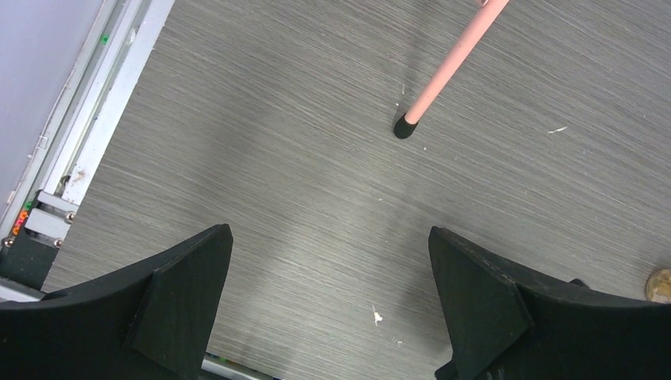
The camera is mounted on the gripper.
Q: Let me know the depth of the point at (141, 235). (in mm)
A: Roughly 336 millimetres
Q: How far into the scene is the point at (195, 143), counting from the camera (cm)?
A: Roughly 33.9 centimetres
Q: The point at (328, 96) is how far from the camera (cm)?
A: Roughly 35.4 centimetres
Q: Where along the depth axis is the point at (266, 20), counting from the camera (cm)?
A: Roughly 34.3 centimetres
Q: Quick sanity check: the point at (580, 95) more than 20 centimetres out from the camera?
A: Yes
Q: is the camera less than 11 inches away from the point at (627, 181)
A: No
